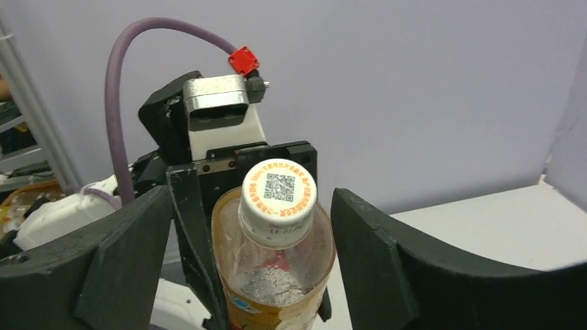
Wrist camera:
Need depth of the white cap @ (279, 188) from the camera.
approx. 14.0 centimeters
What side-to-side motion aligns the claw with the white cap @ (279, 188)?
1.1 centimeters right
